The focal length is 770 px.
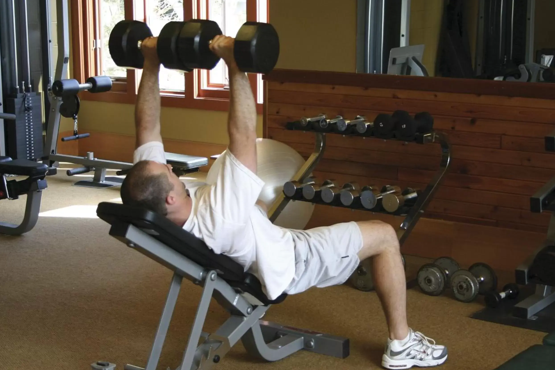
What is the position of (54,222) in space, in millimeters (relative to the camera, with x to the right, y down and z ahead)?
(-1368, 229, 4753)

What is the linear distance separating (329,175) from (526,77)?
122 centimetres

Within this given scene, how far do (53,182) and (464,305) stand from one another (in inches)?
141

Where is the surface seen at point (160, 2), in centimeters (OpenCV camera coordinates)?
(-96, -150, 635)

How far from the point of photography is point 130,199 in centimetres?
226

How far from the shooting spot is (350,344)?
9.69 ft

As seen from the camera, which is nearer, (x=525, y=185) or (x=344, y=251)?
(x=344, y=251)

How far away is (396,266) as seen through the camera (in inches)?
104

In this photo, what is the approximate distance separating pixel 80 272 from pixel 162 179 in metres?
1.73

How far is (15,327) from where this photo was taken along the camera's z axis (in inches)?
123

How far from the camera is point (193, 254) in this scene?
2305 mm

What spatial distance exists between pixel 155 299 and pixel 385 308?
1.21 metres

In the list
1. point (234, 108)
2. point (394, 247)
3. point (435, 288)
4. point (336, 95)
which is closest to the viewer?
point (234, 108)

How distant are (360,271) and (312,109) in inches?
44.6

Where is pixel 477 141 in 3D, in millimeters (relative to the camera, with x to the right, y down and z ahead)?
(989, -214, 3782)

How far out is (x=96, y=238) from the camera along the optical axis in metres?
4.42

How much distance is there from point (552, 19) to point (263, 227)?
6.45 feet

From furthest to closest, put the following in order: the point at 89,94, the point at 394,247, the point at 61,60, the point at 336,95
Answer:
1. the point at 89,94
2. the point at 61,60
3. the point at 336,95
4. the point at 394,247

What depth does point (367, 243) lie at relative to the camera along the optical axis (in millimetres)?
2591

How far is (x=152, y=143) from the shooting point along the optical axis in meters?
2.49

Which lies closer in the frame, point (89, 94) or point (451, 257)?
point (451, 257)

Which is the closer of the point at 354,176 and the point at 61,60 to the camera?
the point at 354,176

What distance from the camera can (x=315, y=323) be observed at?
3.17 metres
